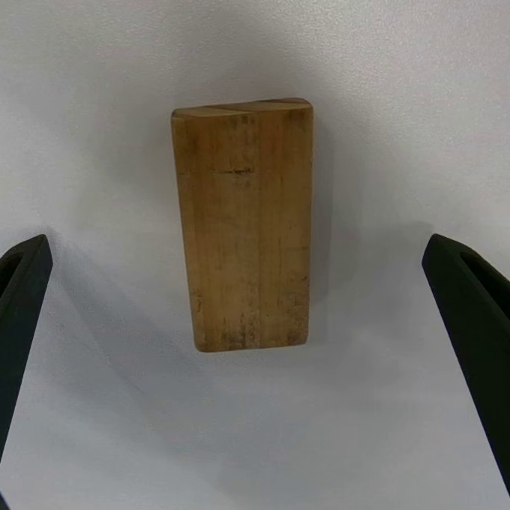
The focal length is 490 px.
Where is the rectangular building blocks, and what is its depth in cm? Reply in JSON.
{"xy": [244, 225], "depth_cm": 11.8}
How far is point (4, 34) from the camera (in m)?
0.117
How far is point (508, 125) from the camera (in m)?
0.132
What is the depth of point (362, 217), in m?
0.142
